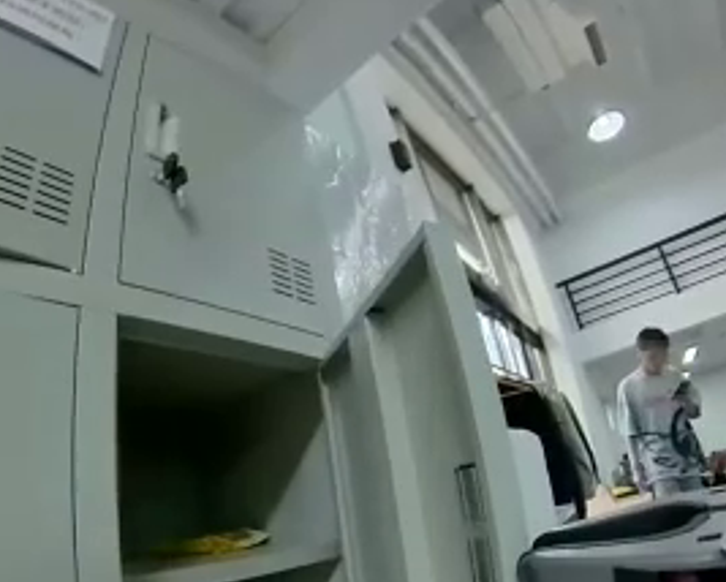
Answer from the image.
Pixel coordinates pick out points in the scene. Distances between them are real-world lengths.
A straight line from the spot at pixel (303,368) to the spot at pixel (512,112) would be 6.07 m long.
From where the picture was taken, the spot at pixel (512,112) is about 5.59 m away.
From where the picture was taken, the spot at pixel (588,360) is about 6.15 m away.
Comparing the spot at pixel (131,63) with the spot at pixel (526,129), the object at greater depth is the spot at pixel (526,129).
